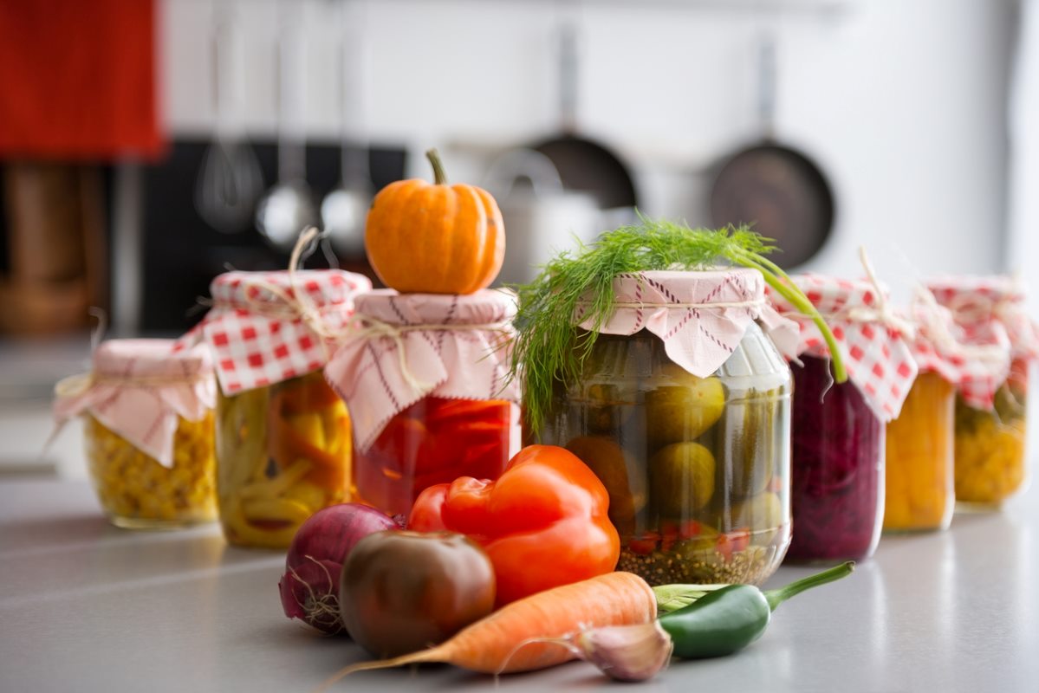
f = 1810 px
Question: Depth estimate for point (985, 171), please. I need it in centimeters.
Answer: 295.7 cm

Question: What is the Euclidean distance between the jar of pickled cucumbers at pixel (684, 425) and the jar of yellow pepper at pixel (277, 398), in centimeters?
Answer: 29.4 cm

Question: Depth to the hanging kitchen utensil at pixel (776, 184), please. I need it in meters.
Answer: 2.800 m

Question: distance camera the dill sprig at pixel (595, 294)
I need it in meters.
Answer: 0.961 m

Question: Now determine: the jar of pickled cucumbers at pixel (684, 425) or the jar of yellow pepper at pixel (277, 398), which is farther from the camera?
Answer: the jar of yellow pepper

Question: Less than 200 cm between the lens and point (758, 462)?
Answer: yes

